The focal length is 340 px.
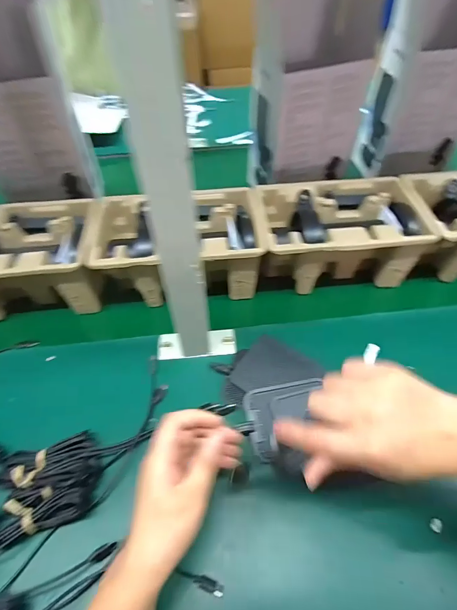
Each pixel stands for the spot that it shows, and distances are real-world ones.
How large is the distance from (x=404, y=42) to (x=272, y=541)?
753 mm

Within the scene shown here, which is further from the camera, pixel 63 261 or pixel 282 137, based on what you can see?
pixel 282 137

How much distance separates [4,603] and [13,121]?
579 mm

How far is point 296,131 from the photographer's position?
0.543 m

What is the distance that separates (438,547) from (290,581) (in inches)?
6.58

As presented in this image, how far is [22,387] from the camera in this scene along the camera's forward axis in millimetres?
436

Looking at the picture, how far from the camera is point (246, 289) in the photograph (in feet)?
1.673

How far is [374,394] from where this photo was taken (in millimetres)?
240

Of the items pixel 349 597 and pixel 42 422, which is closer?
pixel 349 597

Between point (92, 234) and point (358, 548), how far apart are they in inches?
19.75

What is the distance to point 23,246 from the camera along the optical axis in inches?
19.32

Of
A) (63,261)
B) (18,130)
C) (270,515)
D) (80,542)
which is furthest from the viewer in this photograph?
(18,130)

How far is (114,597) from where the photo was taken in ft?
0.777

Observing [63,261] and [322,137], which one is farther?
[322,137]

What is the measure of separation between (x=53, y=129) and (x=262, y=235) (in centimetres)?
37.9

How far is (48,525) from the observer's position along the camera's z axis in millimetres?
327

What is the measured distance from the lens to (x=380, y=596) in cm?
36.7

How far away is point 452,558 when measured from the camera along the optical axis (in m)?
0.365

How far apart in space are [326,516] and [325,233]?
1.164ft

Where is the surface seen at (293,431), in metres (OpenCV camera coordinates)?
(0.051, 0.099, 0.265)

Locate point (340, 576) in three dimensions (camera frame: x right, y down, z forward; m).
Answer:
(0.126, 0.306, 0.380)

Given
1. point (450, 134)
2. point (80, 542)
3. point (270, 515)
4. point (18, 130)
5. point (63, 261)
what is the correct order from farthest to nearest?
point (450, 134)
point (18, 130)
point (63, 261)
point (270, 515)
point (80, 542)

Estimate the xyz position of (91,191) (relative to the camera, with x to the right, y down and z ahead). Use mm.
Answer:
(-245, -203, 620)
